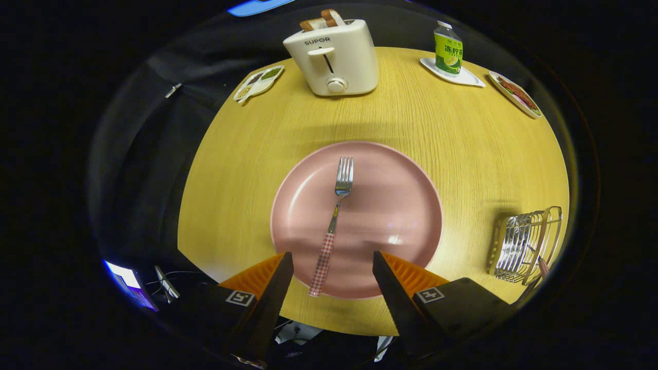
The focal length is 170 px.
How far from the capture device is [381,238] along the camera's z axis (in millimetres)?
186

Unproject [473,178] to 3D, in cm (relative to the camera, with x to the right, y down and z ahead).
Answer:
(19.2, -2.2, 17.2)

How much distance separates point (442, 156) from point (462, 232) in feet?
0.393

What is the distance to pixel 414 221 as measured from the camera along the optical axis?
17.9 centimetres

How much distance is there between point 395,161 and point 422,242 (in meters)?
0.118

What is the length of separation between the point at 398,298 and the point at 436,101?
1.067 ft

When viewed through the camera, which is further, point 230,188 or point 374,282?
point 230,188

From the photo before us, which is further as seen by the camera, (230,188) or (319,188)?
(230,188)

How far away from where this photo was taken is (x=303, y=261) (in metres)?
0.198

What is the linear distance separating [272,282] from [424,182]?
186 millimetres

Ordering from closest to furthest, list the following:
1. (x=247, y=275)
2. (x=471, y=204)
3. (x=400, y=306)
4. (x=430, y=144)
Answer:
(x=400, y=306)
(x=247, y=275)
(x=471, y=204)
(x=430, y=144)

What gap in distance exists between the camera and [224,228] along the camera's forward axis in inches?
10.43

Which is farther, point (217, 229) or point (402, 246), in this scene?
point (217, 229)

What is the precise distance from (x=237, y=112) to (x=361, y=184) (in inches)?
16.25

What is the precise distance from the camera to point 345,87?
22.9 cm

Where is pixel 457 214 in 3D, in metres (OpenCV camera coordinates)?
(0.157, 0.032, 0.169)

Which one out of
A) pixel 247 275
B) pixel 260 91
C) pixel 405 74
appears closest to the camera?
pixel 247 275

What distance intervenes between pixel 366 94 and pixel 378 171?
17.9cm

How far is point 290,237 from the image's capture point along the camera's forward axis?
212 mm

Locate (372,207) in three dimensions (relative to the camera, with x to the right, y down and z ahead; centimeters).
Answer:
(4.7, 2.1, 19.8)

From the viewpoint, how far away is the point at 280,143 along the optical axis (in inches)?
10.70

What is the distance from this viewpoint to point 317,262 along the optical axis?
0.196m

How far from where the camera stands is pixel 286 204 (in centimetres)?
21.9
